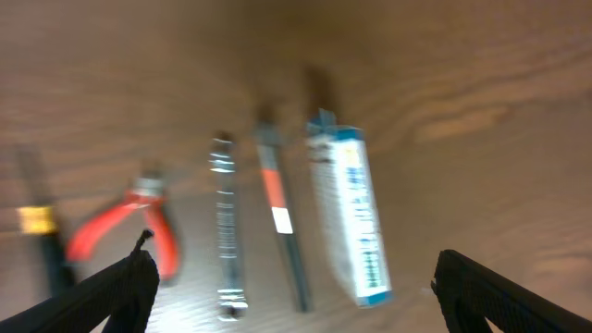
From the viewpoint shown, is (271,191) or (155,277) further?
(271,191)

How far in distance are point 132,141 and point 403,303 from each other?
1.000 feet

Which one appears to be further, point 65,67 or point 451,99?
point 451,99

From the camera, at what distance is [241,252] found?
279 mm

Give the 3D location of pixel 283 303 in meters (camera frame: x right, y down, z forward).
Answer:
(-0.009, 0.132, 0.285)

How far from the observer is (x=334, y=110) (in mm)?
292

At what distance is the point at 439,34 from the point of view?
1.013 ft

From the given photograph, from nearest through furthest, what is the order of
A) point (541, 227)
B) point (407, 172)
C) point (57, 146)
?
1. point (57, 146)
2. point (407, 172)
3. point (541, 227)

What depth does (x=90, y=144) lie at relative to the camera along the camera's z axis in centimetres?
25.7

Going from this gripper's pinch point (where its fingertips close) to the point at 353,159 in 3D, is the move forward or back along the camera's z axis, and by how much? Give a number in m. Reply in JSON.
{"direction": "forward", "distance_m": 0.102}

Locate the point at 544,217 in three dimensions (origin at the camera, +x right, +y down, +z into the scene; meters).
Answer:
(0.279, 0.058, 0.330)

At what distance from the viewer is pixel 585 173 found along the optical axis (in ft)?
1.11

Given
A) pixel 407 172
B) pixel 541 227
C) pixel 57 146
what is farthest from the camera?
pixel 541 227

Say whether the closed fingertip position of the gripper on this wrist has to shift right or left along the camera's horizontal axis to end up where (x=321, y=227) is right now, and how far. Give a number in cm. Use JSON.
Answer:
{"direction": "right", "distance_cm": 2.7}

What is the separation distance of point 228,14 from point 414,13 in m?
0.19

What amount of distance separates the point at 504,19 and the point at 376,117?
18.4 cm

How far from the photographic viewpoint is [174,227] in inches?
10.58

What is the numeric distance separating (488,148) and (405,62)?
0.13 m

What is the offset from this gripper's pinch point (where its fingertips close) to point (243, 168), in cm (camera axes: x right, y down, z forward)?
(-4.6, -3.2, 18.4)

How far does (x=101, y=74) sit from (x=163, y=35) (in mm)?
63

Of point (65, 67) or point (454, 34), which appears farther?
point (454, 34)

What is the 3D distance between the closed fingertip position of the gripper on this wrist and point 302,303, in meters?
0.22

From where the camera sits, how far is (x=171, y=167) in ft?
0.88

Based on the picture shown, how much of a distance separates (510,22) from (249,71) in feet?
0.94

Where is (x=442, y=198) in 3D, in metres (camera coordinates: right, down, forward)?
(0.155, 0.034, 0.311)

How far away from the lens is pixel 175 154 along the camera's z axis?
26.9 centimetres

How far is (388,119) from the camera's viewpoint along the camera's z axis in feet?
0.99
